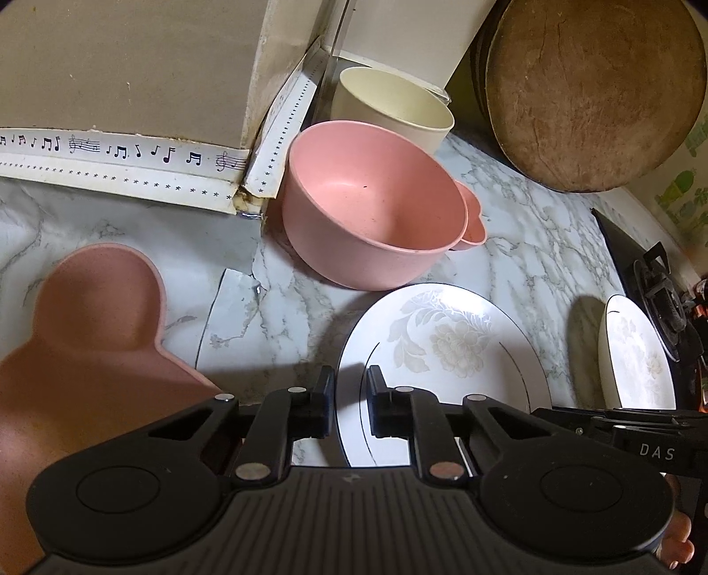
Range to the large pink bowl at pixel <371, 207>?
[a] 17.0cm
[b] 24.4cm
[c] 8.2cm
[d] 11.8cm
b
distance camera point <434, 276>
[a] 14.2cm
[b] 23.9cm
b
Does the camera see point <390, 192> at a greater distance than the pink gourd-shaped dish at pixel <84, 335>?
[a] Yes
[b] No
a
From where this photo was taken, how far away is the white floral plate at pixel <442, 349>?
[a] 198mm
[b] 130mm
a
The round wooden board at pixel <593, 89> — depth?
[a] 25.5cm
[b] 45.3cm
a
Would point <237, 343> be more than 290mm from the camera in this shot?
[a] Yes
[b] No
b
